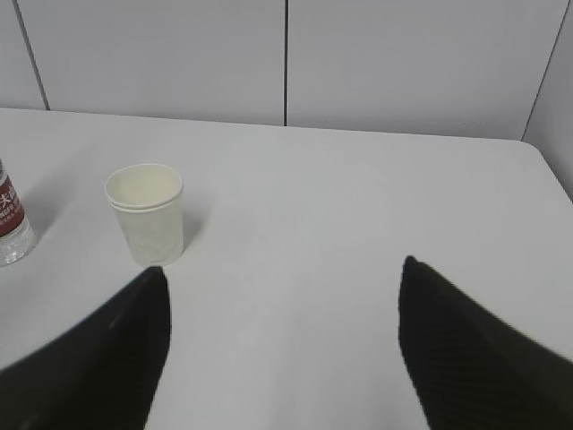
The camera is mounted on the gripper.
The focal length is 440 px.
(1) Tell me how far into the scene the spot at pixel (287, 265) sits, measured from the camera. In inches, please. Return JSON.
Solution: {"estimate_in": 18.0}
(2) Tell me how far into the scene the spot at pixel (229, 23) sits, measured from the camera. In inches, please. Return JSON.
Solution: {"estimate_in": 25.2}
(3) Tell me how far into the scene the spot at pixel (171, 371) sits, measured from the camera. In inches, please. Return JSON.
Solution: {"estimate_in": 14.3}
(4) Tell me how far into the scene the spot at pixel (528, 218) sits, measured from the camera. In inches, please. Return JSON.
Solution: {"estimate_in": 20.6}
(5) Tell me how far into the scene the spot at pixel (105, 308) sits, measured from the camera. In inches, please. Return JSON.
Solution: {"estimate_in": 3.7}
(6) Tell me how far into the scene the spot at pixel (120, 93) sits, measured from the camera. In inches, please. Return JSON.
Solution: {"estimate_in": 28.5}
